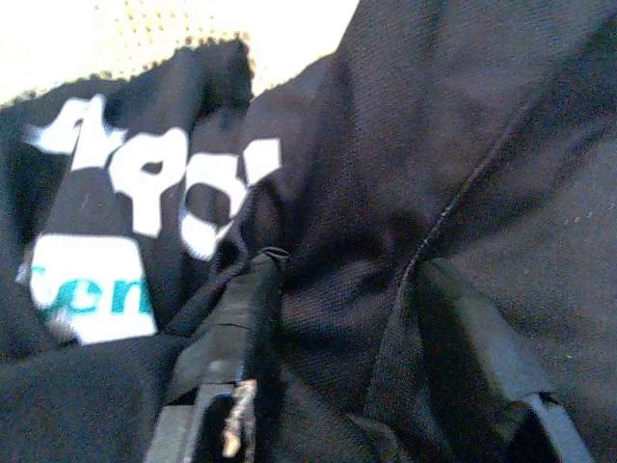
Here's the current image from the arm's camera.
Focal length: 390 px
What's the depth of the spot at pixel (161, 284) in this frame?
Approximately 11.0 cm.
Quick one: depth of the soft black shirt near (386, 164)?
Approximately 9.8 cm.
